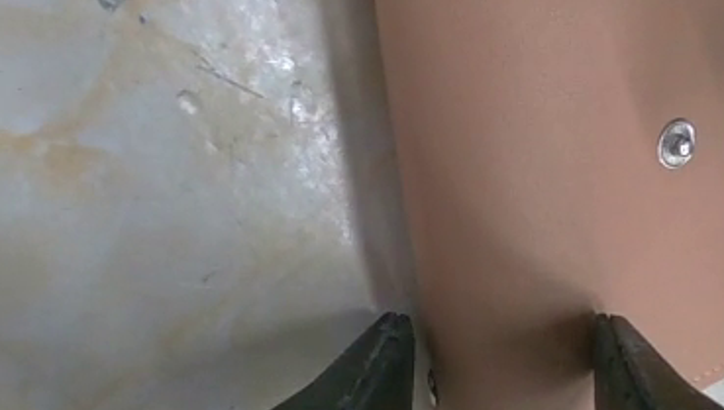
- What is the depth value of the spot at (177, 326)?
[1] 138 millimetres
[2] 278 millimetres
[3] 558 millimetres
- [1]
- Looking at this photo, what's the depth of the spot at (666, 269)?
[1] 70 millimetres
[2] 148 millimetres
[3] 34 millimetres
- [2]
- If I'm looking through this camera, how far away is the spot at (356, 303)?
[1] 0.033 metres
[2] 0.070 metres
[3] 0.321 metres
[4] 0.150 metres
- [4]
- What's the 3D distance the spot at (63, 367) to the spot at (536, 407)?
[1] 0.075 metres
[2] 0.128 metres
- [1]
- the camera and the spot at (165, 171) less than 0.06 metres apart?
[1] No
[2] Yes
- [1]
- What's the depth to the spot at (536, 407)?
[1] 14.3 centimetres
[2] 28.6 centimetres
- [1]
